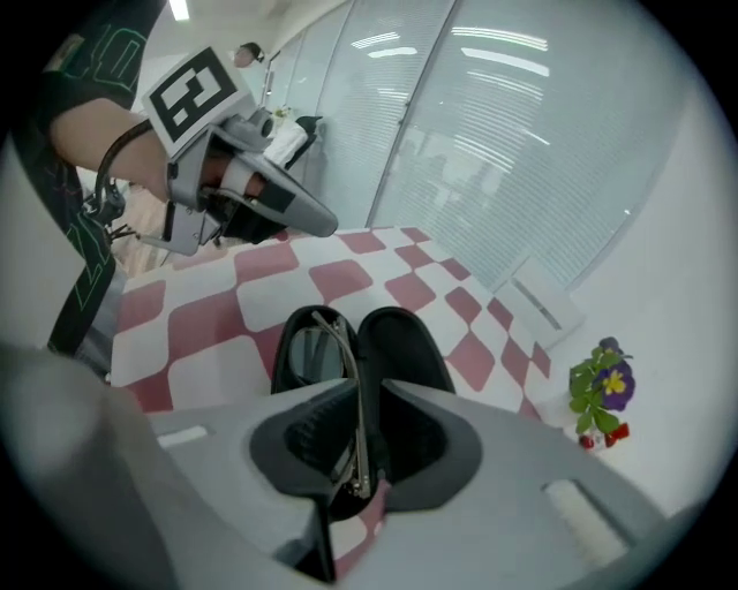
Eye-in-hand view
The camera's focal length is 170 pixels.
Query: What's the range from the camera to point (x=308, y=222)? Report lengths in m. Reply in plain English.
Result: The camera is separated from point (x=308, y=222) by 0.140 metres.
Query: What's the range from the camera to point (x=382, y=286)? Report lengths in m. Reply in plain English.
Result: The camera is separated from point (x=382, y=286) by 0.252 metres.
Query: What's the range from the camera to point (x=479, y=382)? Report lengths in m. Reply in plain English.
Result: The camera is separated from point (x=479, y=382) by 0.189 metres.
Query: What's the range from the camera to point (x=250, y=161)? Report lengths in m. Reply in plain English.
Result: The camera is separated from point (x=250, y=161) by 0.089 metres.
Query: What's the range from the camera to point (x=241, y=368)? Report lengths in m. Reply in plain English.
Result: The camera is separated from point (x=241, y=368) by 0.127 metres.
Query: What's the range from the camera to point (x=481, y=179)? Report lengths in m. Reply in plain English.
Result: The camera is separated from point (x=481, y=179) by 0.558 metres.
